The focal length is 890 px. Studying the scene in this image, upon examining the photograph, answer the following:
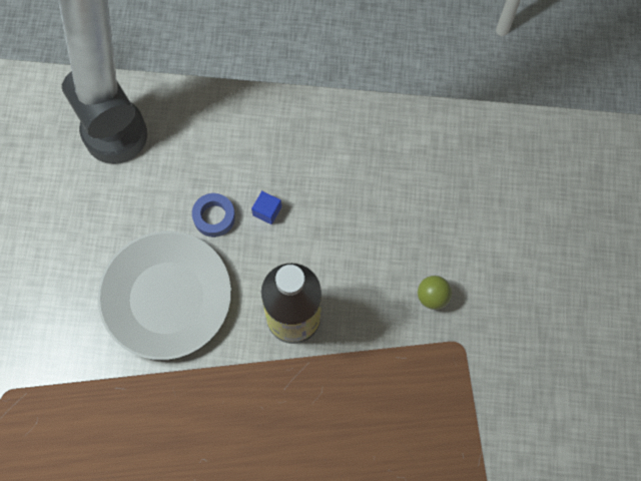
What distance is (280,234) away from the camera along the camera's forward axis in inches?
45.12

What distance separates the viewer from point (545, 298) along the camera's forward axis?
1.12 metres

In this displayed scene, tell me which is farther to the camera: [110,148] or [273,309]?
[110,148]

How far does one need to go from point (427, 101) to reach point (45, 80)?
523 millimetres

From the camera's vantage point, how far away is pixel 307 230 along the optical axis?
1.15 metres

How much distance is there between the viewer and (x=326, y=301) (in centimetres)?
111.9

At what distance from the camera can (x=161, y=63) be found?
6.271 feet

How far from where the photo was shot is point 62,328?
1.11 metres

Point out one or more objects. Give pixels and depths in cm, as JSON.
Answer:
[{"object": "block", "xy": [266, 207], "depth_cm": 112.7}, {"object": "ball", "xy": [434, 292], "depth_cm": 108.0}, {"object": "plate", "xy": [163, 295], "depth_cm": 111.6}]

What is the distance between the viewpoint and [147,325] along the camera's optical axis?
3.620ft

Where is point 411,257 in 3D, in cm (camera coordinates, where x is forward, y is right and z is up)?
(113.8, 11.6, -2.1)

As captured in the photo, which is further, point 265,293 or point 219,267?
point 219,267

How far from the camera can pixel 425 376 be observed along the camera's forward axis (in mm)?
1090

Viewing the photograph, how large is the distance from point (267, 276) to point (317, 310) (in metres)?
0.07

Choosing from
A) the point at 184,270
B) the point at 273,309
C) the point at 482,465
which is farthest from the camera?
the point at 184,270

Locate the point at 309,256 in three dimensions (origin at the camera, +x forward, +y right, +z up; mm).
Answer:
(1137, -14, -20)

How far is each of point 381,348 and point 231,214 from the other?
25.4cm

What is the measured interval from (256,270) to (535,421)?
39.1cm
